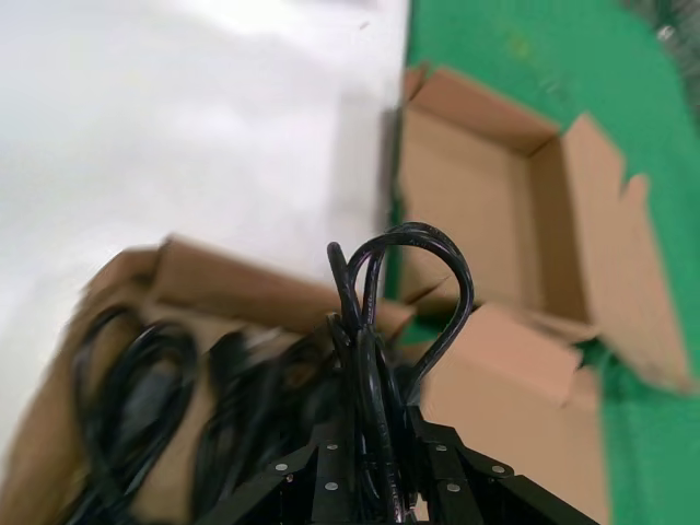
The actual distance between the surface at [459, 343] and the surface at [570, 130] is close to 32.1 cm.
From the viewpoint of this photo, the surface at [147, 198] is 32.3 cm away.
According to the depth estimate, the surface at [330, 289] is 29.1 cm from the camera.
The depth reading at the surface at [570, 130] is 49.5 cm.
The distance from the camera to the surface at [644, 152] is 66.7 cm.
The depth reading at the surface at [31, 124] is 31.1 cm.
